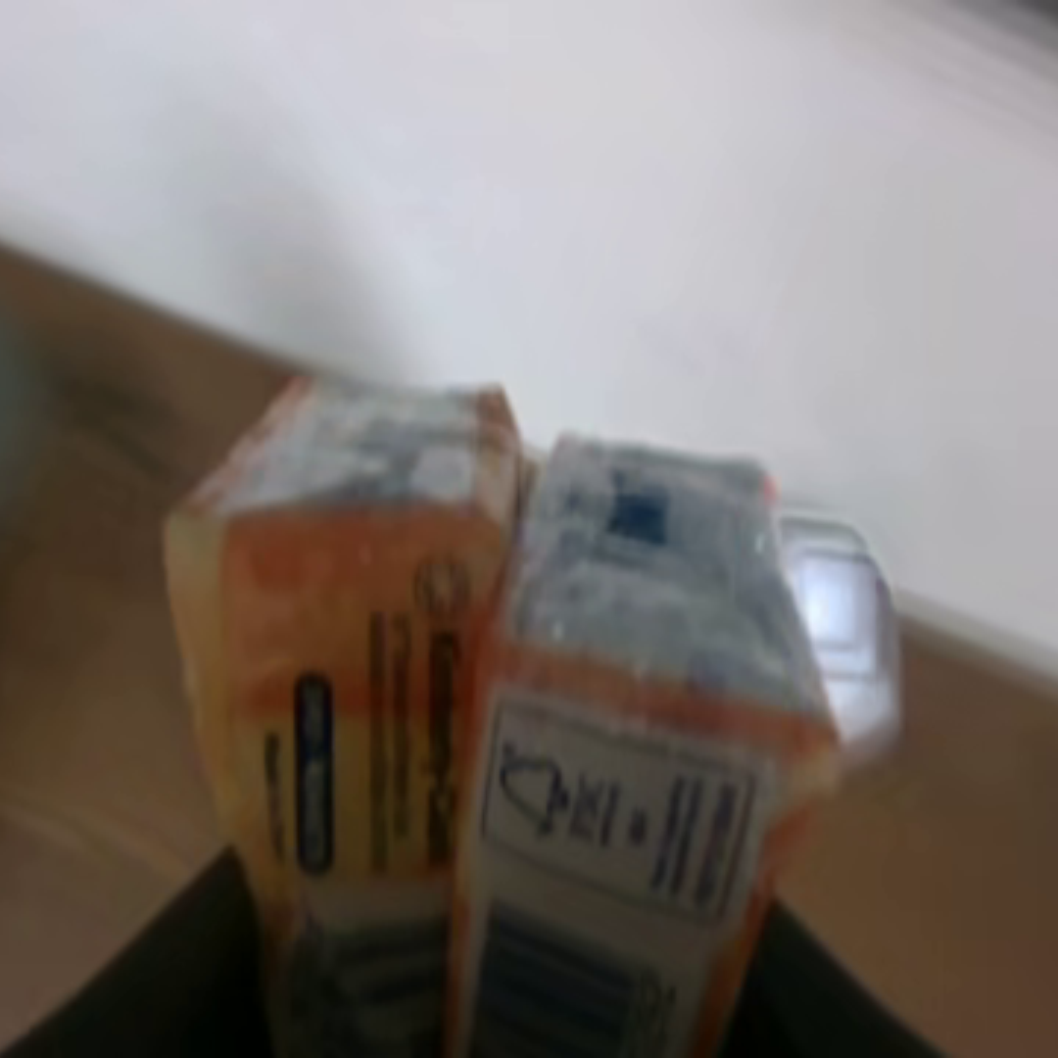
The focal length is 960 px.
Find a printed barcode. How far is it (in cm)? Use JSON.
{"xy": [574, 1003], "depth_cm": 6.7}
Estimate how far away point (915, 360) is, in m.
0.541
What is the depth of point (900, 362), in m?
0.545
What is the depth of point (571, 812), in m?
0.062
